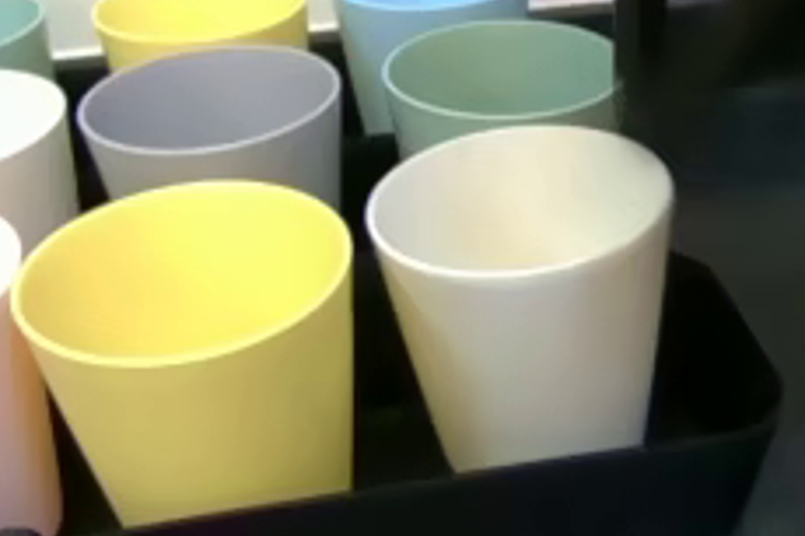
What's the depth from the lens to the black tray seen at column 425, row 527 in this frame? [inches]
10.4in

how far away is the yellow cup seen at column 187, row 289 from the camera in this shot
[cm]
28.4cm

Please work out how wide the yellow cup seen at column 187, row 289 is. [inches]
2.4in

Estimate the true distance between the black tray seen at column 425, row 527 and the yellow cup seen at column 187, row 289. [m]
0.085m

